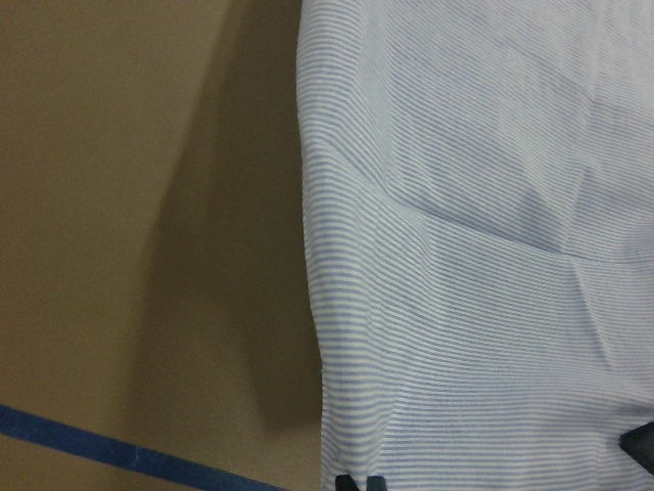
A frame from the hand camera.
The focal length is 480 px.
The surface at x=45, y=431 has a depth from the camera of 7.0 inches.
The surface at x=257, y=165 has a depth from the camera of 8.6 inches.
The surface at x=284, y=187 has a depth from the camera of 8.8 inches.
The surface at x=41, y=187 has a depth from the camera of 7.2 inches.
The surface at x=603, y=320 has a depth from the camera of 11.2 inches.
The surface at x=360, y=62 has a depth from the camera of 8.0 inches.
